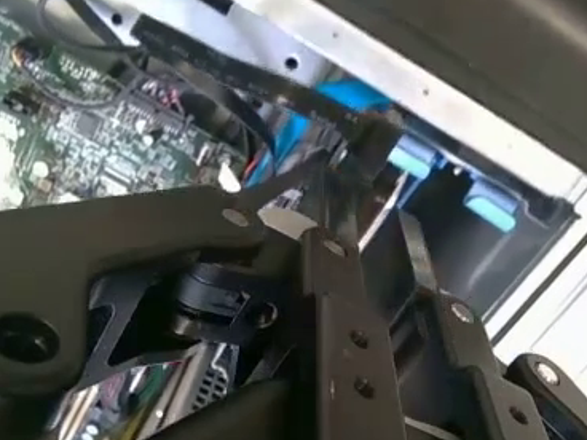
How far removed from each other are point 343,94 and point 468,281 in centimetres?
9.5

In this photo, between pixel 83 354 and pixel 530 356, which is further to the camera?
pixel 530 356

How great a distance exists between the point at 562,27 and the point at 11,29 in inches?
11.03

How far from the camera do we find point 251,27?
238 millimetres

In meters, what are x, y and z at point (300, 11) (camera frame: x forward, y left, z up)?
(0.165, -0.002, 0.054)

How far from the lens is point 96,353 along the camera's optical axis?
9.3cm

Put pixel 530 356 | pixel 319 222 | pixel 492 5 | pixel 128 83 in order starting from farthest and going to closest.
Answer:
pixel 128 83 > pixel 492 5 > pixel 319 222 > pixel 530 356

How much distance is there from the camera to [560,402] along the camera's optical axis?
10.5 cm

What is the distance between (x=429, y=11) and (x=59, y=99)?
243mm

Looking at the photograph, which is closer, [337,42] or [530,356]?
[530,356]

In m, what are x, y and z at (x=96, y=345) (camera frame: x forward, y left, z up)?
(0.092, 0.028, -0.018)

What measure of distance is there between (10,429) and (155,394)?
303 mm

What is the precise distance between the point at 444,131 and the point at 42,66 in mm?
238

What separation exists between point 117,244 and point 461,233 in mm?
197

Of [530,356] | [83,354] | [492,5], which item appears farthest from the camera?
[492,5]

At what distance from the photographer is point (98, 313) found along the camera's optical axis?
3.63 inches

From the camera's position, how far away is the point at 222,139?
34.7 centimetres

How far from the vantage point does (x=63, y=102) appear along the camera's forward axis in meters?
0.347

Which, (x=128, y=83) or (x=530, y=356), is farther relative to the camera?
(x=128, y=83)

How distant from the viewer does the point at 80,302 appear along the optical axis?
0.258 ft

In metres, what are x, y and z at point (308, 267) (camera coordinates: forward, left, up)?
(0.109, -0.003, -0.008)

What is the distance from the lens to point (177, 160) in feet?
1.152

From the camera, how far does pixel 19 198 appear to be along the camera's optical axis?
0.375m
